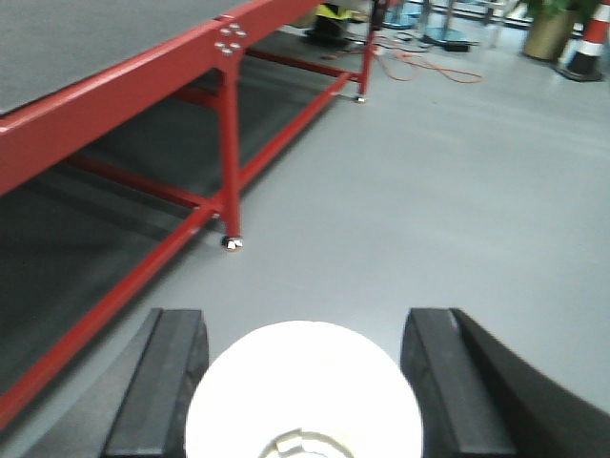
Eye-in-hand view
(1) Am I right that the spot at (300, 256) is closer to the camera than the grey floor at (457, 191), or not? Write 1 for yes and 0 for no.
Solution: 1
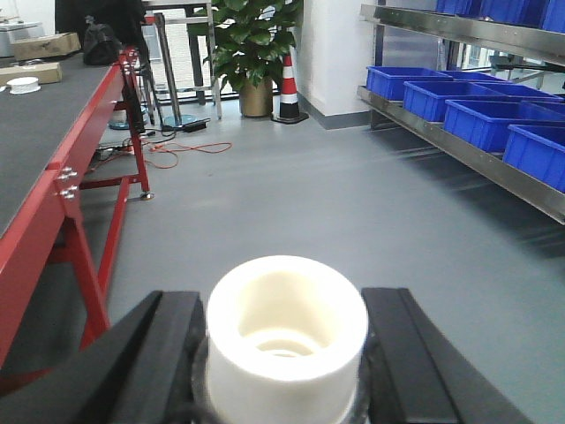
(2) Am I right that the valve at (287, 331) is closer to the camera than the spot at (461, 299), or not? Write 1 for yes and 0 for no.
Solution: 1
